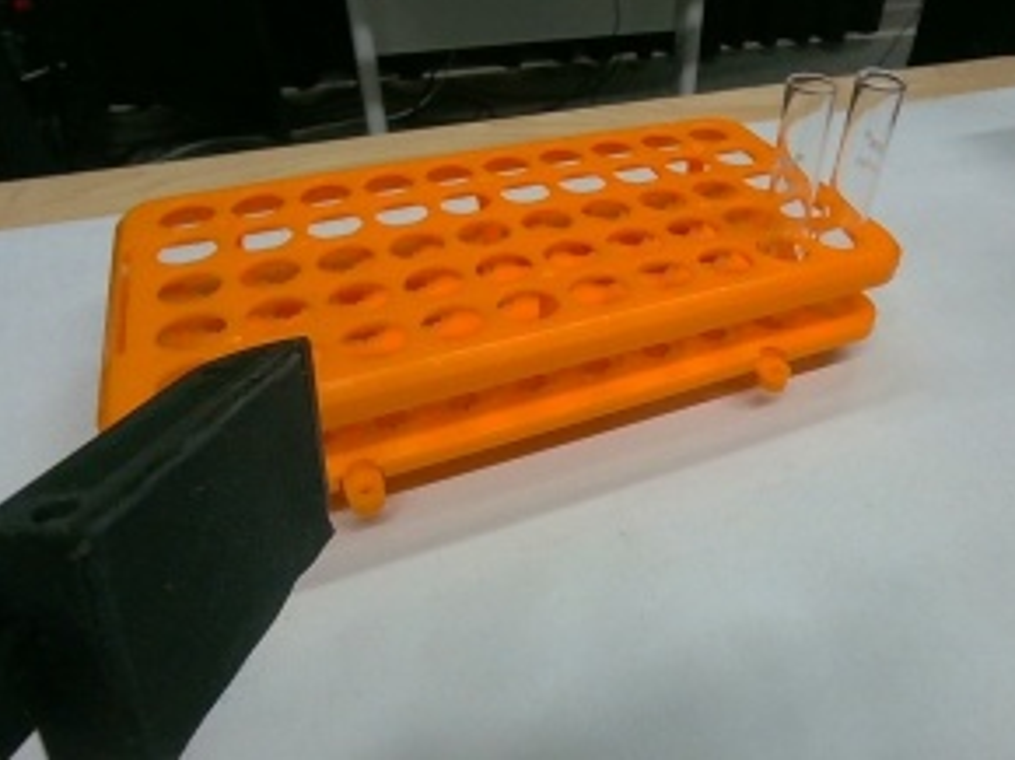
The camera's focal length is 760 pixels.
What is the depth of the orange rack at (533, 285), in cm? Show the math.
Physical span ≈ 23.8 cm
Edge pixels: (104, 378), (894, 265)
Span in pixels = √((894 − 104)² + (378 − 265)²) = 798 px
Distance from the camera = focal length × physical span / span in pixels = 760 × 23.8 / 798 = 22.7 cm
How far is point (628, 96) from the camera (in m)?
2.106
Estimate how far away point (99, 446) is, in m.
0.065
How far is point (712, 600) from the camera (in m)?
0.205
